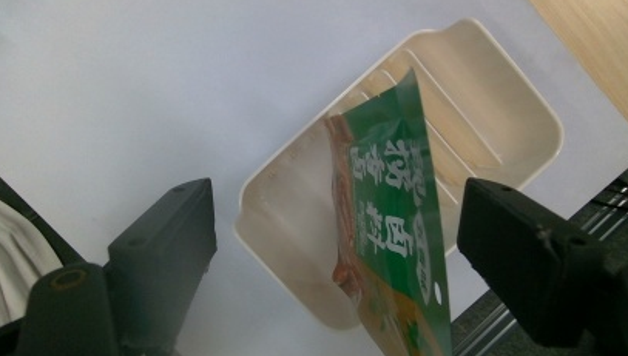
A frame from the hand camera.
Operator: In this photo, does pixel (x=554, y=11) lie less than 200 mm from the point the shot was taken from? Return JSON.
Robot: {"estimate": false}
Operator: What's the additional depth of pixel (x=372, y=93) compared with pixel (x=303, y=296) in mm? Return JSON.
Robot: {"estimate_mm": 49}
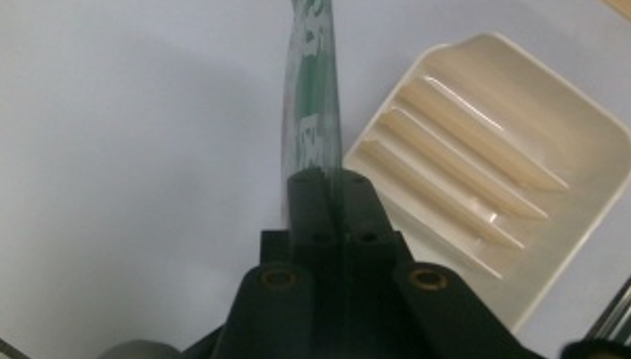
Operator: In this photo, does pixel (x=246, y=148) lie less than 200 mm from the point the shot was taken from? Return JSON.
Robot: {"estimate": false}
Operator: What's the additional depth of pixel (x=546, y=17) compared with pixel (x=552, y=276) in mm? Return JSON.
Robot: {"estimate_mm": 76}
